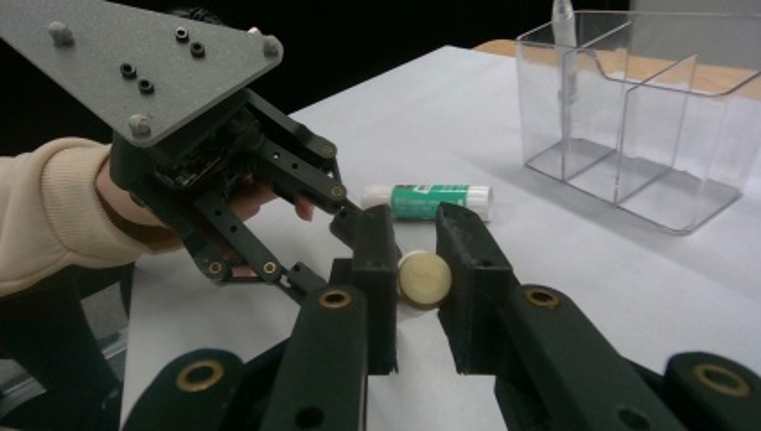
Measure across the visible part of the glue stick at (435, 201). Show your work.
Physical size ~ 9.7 cm
Edge pixels: (361, 200), (490, 203)
Size in pixels = sqrt((490 - 361)**2 + (203 - 200)**2) = 129 px
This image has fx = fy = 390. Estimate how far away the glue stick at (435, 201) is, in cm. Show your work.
Distance from the camera = focal length * physical size / size in pixels = 390 * 9.7 / 129 = 29.3 cm
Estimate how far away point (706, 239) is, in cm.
21.7
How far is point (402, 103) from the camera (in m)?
0.485
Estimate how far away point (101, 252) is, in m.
0.246
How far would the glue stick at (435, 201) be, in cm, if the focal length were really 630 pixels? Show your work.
Distance from the camera = focal length * physical size / size in pixels = 630 * 9.7 / 129 = 47.4 cm
